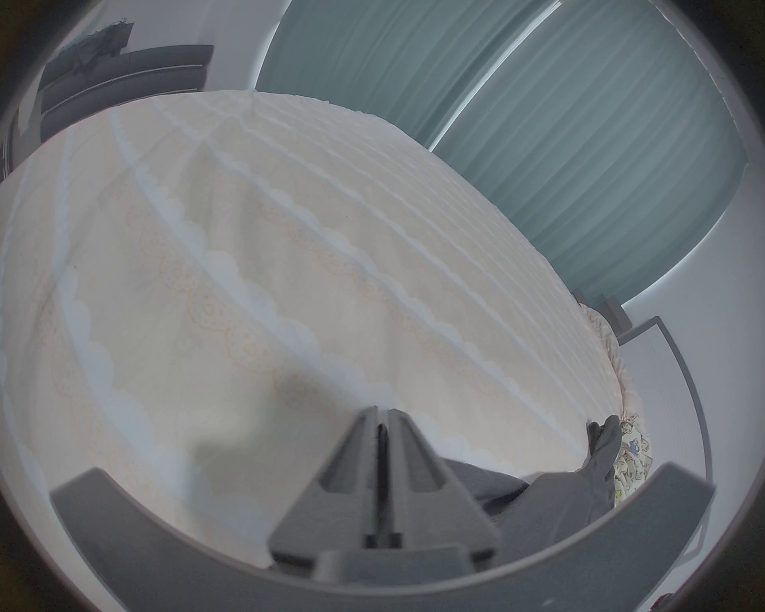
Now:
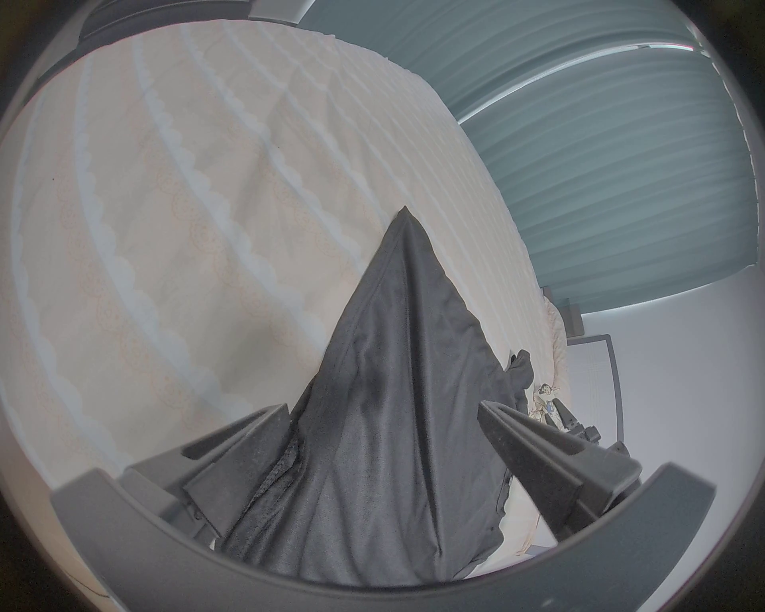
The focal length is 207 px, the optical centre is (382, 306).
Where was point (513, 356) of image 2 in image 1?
[592, 425]
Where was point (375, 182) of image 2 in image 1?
[264, 254]
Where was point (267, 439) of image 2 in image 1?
on the gripper
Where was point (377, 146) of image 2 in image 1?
[286, 186]
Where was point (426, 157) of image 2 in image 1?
[389, 186]
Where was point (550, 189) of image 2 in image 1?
[545, 185]
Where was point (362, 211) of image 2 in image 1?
[215, 343]
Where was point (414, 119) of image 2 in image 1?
[365, 147]
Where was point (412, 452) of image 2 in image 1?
out of view
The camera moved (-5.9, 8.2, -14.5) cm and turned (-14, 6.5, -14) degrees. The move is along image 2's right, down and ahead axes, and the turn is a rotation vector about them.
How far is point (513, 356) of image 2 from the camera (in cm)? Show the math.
Match in image 1: (592, 425)
Lens distortion: too large to triangulate
Depth ≈ 44.7 cm
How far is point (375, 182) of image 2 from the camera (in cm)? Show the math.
Match in image 1: (264, 254)
Lens distortion: too large to triangulate
Depth ≈ 23.4 cm
